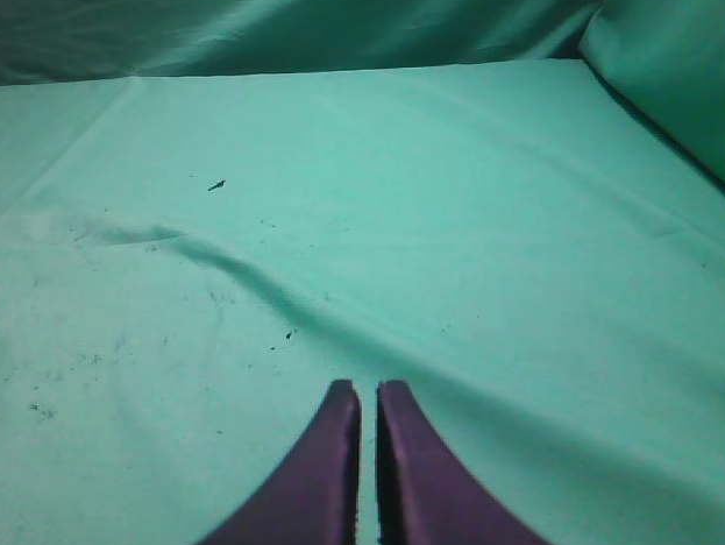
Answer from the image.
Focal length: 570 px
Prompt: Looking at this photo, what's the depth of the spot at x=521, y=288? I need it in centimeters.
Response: About 35.3 cm from the camera.

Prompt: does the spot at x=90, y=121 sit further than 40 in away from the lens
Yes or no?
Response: no

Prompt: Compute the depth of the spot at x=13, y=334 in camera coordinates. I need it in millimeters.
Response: I'd say 354 mm.

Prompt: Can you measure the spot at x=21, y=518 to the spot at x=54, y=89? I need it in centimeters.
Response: That's roughly 60.8 cm.

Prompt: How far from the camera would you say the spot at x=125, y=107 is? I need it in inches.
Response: 25.3 in or so.

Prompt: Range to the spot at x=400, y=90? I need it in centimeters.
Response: The depth is 62.4 cm.

